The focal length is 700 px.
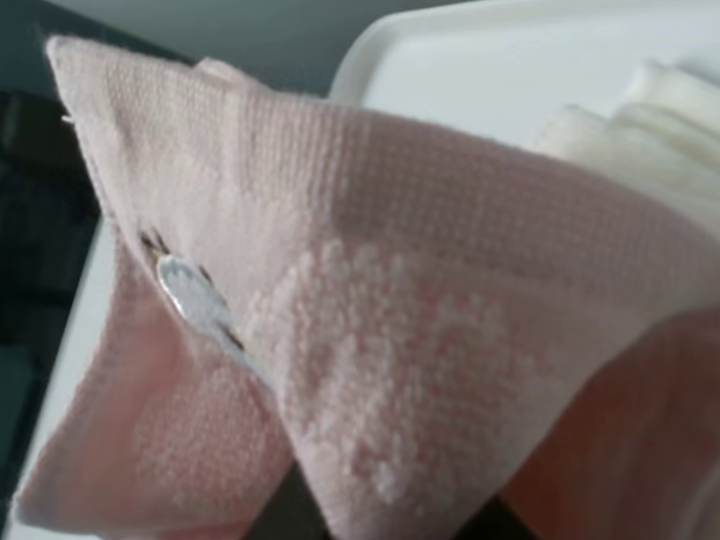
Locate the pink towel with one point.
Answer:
(391, 338)

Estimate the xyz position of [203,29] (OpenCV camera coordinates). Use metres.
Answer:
(-0.118, -0.182, 0.539)

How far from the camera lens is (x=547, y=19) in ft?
0.90

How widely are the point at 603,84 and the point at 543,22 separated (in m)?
0.04

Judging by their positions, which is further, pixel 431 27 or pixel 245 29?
pixel 245 29

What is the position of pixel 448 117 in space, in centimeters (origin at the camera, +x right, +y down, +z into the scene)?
(3.8, -6.5, 30.4)

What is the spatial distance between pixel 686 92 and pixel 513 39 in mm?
91

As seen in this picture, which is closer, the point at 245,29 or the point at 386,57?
the point at 386,57

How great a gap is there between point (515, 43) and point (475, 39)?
0.079ft

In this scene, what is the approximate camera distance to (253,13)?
491 mm

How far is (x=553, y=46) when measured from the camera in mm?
271

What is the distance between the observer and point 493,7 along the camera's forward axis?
293mm

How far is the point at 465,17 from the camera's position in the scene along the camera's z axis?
30.7 cm

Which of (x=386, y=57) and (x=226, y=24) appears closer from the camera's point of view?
(x=386, y=57)

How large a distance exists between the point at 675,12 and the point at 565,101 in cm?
4.6

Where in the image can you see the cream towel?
(652, 111)

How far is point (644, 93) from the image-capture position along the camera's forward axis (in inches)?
8.84

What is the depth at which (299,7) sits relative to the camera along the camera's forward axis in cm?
46.2

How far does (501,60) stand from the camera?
288 millimetres
